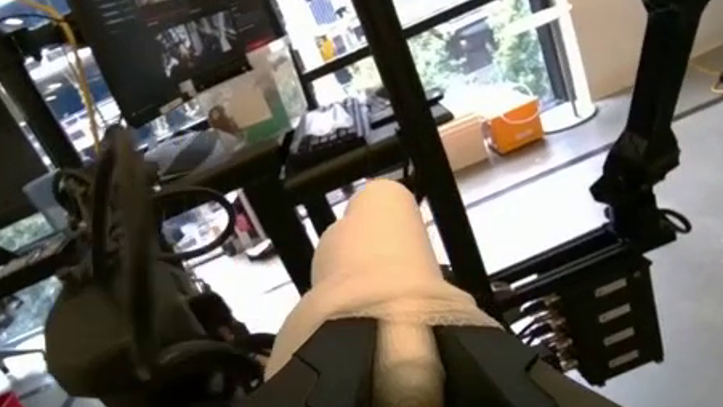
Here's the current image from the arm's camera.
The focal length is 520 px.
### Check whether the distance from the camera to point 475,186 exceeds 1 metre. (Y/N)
Y

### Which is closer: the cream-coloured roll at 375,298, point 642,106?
The cream-coloured roll at 375,298, by the look of it.

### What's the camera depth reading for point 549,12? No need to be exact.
Close to 3.1 metres.

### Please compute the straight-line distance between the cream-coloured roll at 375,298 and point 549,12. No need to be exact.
They're about 3.4 metres apart.

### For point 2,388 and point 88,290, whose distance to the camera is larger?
I think point 2,388.

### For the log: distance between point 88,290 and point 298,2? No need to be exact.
Roughly 3.2 metres.

